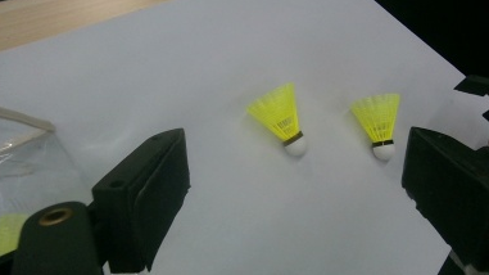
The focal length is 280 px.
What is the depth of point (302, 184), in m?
0.32
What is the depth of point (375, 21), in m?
0.51
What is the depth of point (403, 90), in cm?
44.3
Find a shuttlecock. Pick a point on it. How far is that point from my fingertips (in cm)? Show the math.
Where the fingertips would meet: pixel (292, 144), depth ≈ 11.4 cm
Shuttlecock: pixel (375, 109), depth ≈ 34.8 cm
Ahead = object depth − fingertip depth = 34.8 − 11.4 = 23.4 cm
Right of the fingertips ≈ 12.4 cm
Down from the fingertips ≈ -2.8 cm
Straight-line distance = √(ahead² + right² + down²) = √(23.4² + 12.4² + (-2.8)²) = 26.6 cm
